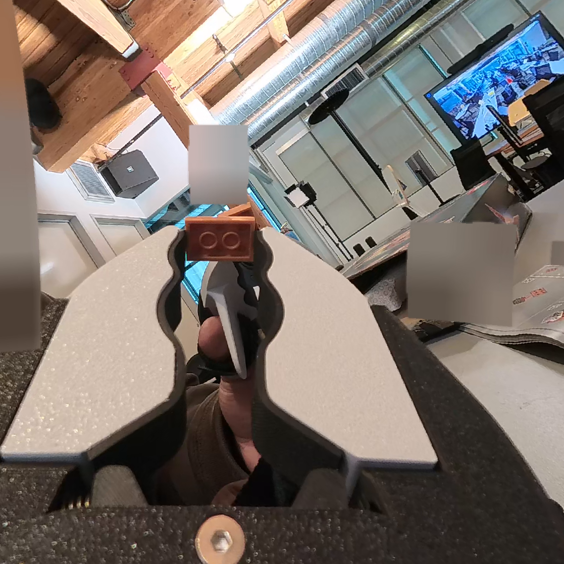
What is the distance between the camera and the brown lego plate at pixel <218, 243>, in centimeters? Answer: 13.1 centimeters
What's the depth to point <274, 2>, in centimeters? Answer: 397.4 centimeters
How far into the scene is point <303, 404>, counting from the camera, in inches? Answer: 2.9 inches
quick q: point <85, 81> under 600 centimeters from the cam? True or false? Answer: True
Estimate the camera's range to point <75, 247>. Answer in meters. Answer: 3.186 meters
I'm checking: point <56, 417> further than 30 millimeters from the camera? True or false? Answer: True
